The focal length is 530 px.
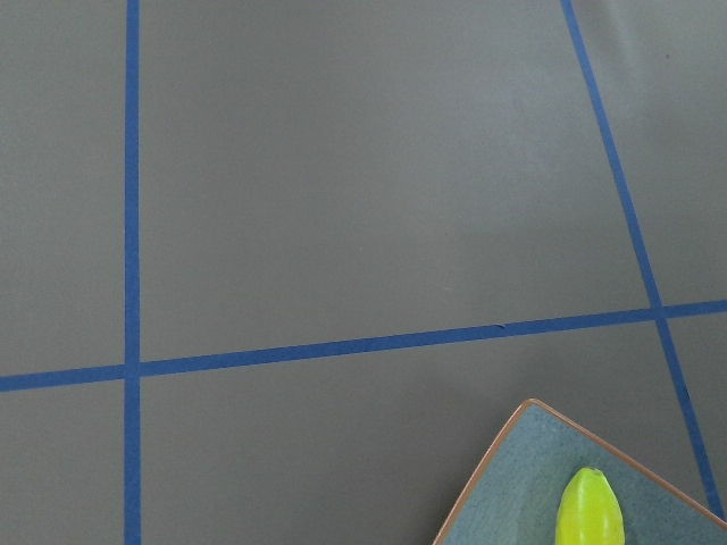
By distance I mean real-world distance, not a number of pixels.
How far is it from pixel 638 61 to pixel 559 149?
0.138m

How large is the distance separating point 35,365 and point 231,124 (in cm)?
22.7

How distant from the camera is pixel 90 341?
36.3cm

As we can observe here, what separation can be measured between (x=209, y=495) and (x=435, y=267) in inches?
8.97

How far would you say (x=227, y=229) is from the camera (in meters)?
0.399

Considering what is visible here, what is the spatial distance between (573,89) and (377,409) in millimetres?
339

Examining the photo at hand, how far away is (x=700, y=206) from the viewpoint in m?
0.462

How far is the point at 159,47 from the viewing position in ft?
1.440

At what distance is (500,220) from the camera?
0.432 m

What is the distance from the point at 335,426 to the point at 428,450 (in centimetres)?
6.8

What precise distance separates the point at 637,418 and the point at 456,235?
19.5 cm

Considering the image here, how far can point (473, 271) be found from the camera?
1.365ft

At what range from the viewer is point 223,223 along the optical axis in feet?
1.314

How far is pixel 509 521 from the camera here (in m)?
0.319

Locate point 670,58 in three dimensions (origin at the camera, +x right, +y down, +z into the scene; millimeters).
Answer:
(298, -210, 509)

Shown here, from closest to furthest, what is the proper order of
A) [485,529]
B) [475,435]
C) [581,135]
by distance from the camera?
[485,529] → [475,435] → [581,135]

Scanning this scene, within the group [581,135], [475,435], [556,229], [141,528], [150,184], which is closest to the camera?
[141,528]

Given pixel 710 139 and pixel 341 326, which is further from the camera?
pixel 710 139

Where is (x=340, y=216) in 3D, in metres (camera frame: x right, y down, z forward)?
(-0.018, -0.046, 0.415)

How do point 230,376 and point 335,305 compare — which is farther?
point 335,305

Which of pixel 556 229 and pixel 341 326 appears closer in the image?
pixel 341 326

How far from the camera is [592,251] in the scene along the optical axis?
43.5 centimetres

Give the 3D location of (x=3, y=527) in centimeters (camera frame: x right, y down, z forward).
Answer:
(-22.3, 15.7, 32.3)
